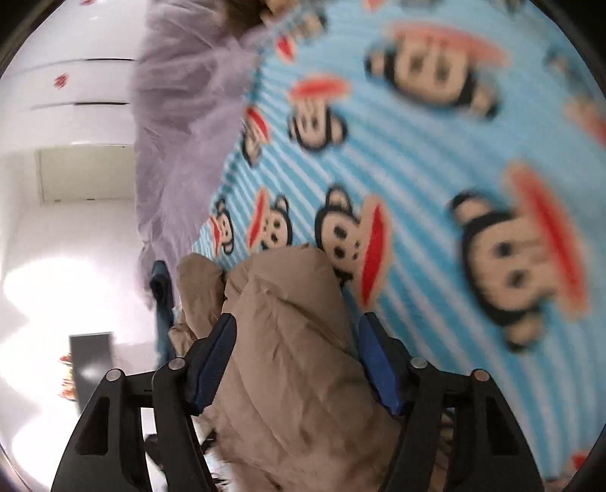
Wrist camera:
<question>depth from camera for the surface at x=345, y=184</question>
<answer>5.5 inches</answer>
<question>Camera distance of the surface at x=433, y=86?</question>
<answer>3.1 inches</answer>
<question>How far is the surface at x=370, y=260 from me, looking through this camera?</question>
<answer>5.1 inches</answer>
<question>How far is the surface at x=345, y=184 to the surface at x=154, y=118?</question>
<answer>23.4 inches</answer>
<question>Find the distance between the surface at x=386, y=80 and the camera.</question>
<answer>3.8 inches</answer>
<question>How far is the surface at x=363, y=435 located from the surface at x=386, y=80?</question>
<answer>7.7 inches</answer>
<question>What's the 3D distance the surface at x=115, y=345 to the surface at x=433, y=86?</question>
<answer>81.0 inches</answer>
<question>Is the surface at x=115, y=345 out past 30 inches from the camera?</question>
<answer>yes</answer>
